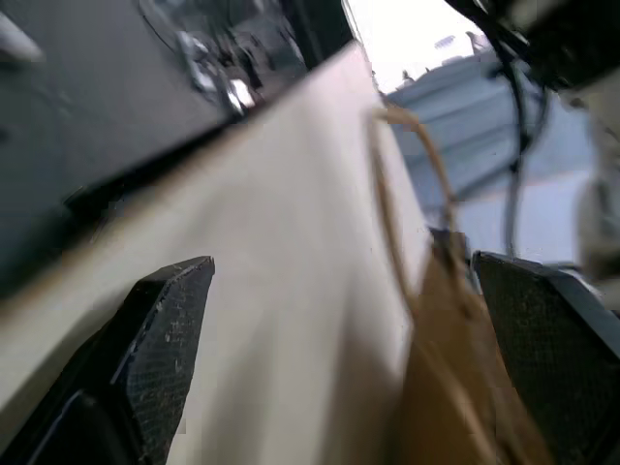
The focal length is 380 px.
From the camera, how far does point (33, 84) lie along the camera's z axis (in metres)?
0.814

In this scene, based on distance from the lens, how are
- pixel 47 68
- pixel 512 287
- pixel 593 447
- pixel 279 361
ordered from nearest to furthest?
pixel 593 447, pixel 512 287, pixel 279 361, pixel 47 68

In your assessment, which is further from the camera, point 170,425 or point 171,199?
point 171,199

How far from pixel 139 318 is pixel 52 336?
24 millimetres

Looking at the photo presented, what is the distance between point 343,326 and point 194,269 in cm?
14.7

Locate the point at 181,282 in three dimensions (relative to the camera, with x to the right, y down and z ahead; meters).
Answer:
(-0.025, 0.011, 0.079)

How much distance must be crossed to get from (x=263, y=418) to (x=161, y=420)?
0.067 metres

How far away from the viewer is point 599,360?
6.0 centimetres

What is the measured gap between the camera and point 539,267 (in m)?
0.082

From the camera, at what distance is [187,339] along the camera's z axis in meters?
0.082

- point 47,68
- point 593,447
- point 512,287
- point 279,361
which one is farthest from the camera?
point 47,68

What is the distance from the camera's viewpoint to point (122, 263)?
0.307 feet

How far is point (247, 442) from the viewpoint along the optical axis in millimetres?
116

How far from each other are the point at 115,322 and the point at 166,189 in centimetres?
5.5

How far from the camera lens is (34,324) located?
72mm

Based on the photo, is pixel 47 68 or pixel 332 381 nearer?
pixel 332 381

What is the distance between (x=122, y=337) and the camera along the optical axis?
0.204ft

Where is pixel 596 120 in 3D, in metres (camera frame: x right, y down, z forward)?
(0.151, -0.057, 0.195)

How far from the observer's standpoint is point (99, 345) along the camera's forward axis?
61 mm

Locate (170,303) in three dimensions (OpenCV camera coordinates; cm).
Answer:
(-2.6, 1.4, 7.3)

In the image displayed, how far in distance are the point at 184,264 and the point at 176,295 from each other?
0.012m

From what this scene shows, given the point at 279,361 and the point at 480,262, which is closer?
the point at 480,262
